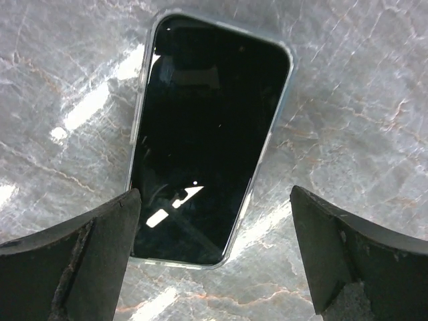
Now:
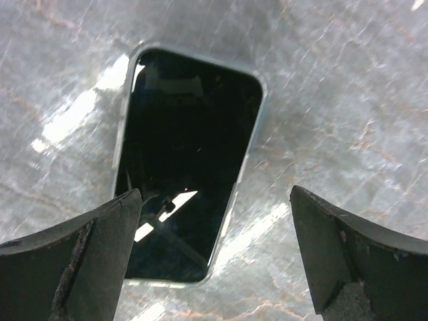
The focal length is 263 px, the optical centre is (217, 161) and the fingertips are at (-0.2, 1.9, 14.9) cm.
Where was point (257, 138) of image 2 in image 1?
[281, 116]
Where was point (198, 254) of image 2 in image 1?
[211, 242]
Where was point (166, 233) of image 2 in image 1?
[180, 219]
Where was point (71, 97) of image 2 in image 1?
[89, 68]
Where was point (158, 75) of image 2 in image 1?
[178, 46]
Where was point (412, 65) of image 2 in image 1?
out of view
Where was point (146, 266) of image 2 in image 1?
[163, 246]
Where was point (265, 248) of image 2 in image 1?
[284, 233]
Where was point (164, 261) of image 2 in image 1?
[181, 241]
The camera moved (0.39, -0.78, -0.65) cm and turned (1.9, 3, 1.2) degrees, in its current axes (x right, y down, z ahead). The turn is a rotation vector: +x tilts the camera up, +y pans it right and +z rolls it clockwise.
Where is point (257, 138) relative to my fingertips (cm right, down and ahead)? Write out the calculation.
In image 1: (281, 116)
Lens distortion: small
Corrected for the turn = (281, 116) rotated by (-1.9, -3, -1.2) degrees = (265, 124)
Parallax in y = 124 - 138 = -14 px
Pixels from centre = 124 - 161 = -37 px
Depth = (focal length * move down - pixels from centre * move ahead) / parallax = (263 * (-0.78) - (-37) * (-0.65)) / (-14) = (-205.14 - 24.05) / (-14) = -229.19 / (-14) = 16.4 cm
Right of the camera = (x - centre x) * depth / focal length = (257 - 217) * 16.4 / 263 = 2.5 cm
Down from the camera = (y - centre y) * depth / focal length = (138 - 161) * 16.4 / 263 = -1.4 cm
Offset = (right, down, depth) - fingertips = (2.5, -1.4, 16.4) - (-0.2, 1.9, 14.9) = (2.7, -3.3, 1.5) cm
Between the fingers? no
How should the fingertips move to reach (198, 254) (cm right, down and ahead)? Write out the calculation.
In image 1: (211, 242)
Lens distortion: small
Corrected for the turn = (211, 242) rotated by (-1.9, -3, -1.2) degrees = (199, 252)
Parallax in y = 252 - 254 = -2 px, too small to triangulate
Estimated depth ≈ 18.1 cm
Right of the camera = (x - centre x) * depth / focal length = (198 - 217) * 18.1 / 263 = -1.3 cm
Down from the camera = (y - centre y) * depth / focal length = (254 - 161) * 18.1 / 263 = 6.4 cm
Offset = (right, down, depth) - fingertips = (-1.3, 6.4, 18.1) - (-0.2, 1.9, 14.9) = (-1.1, 4.5, 3.2) cm
Between the fingers? no
